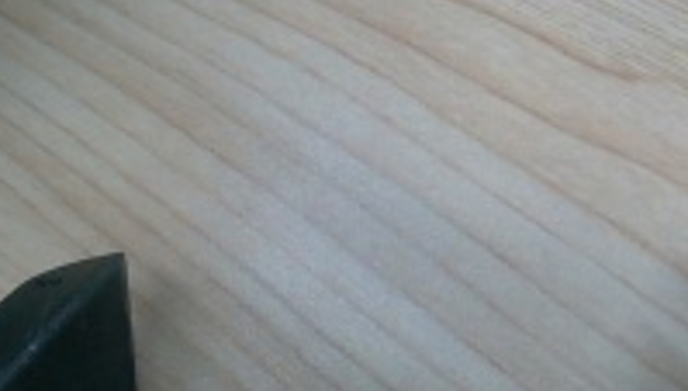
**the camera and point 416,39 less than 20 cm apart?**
yes

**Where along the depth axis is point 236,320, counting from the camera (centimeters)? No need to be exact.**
about 11 cm

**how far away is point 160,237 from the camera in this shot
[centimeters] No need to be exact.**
about 11 cm

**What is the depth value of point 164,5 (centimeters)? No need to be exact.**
about 14 cm

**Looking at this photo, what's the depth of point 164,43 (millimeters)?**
about 136 mm

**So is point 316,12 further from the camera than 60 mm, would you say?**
yes

